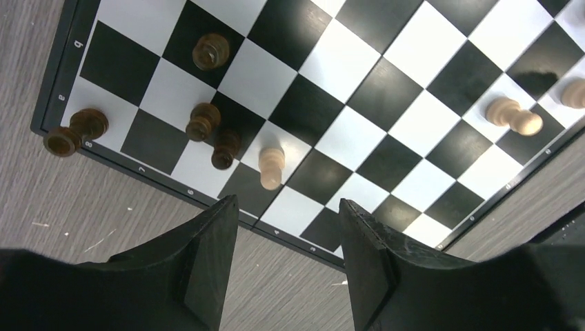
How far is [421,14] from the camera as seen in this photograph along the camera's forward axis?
148mm

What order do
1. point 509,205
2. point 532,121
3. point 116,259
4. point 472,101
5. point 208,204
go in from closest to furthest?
point 116,259 → point 532,121 → point 472,101 → point 208,204 → point 509,205

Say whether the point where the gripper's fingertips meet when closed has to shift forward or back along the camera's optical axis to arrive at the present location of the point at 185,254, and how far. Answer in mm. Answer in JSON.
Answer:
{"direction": "back", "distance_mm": 71}

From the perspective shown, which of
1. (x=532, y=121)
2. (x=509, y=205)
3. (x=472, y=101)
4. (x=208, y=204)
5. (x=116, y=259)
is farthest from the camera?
(x=509, y=205)

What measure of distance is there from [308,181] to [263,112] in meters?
0.05

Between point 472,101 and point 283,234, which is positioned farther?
point 283,234

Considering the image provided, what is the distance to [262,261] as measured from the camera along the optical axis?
24.6 centimetres

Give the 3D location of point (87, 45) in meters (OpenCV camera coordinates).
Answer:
(-0.102, -0.060, 0.147)

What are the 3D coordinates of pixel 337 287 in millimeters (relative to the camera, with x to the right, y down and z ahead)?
(41, 109, 268)

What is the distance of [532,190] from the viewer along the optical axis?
0.747 feet

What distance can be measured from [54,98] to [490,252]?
1.101 feet

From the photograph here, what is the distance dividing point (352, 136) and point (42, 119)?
0.572 feet

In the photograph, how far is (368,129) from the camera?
177 millimetres

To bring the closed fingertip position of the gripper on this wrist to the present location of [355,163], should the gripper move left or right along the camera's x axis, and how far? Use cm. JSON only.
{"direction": "right", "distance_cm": 4.3}

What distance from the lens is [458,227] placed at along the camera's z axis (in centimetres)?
21.9

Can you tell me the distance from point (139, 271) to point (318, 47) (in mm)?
134

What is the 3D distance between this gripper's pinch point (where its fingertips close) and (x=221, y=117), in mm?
62

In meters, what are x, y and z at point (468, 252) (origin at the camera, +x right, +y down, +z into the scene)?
(0.152, 0.074, 0.256)

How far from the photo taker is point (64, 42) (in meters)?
0.15

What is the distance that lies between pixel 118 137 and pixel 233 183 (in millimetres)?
71

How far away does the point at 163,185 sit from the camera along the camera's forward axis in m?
0.19

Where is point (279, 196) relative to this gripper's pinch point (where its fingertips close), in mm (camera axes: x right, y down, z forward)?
(-5, 2, 47)

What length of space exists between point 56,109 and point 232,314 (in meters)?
0.22

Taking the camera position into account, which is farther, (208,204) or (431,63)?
(208,204)

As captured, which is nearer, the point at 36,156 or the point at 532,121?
the point at 532,121

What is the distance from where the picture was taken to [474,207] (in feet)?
0.69

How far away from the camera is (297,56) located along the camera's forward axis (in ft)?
0.51
